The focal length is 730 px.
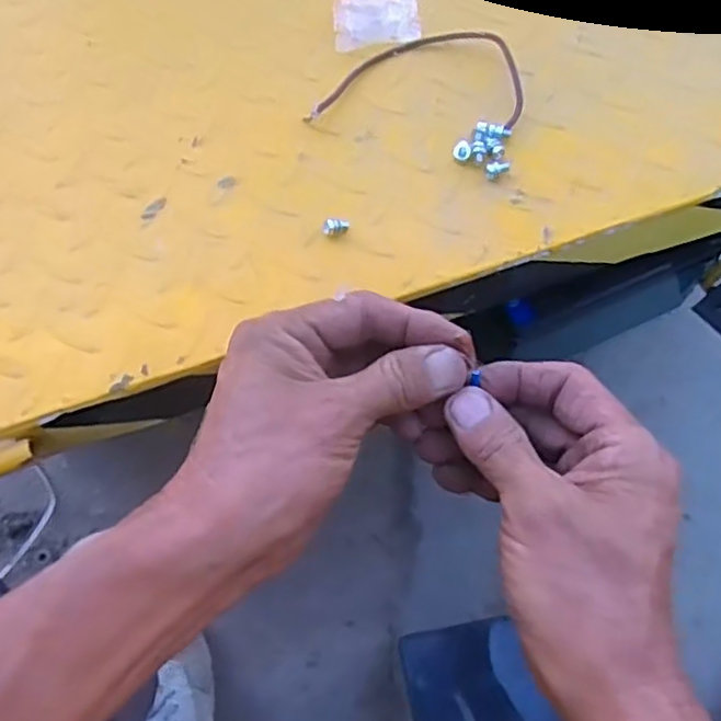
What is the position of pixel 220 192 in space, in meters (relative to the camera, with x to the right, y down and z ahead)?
(-0.074, -0.089, 0.386)

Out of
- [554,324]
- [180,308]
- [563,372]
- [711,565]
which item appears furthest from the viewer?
[711,565]

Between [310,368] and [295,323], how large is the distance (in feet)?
0.065

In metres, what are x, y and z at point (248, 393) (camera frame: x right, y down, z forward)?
(-0.043, 0.013, 0.280)

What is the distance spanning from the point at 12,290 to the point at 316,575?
0.464 meters

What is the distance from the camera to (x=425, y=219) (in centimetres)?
37.3

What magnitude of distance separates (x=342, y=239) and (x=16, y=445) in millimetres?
189

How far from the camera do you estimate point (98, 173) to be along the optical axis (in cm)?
39.1

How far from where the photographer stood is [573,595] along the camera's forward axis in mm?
248

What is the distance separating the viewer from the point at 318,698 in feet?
2.293

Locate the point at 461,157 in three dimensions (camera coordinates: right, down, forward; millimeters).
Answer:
(53, -107, 380)

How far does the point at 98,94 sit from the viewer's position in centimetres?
40.8

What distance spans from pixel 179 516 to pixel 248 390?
53mm

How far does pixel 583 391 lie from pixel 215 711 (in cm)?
55.9

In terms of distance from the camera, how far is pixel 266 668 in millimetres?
711

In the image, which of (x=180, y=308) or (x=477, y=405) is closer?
(x=477, y=405)

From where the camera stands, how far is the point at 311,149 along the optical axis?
39.2cm

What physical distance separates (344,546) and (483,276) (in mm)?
446

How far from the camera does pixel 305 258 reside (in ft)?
1.206

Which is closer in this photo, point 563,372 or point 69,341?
point 563,372

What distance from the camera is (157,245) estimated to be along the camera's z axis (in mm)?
375

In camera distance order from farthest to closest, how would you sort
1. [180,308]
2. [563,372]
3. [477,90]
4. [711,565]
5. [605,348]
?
[605,348]
[711,565]
[477,90]
[180,308]
[563,372]

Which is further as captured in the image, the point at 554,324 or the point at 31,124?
the point at 554,324
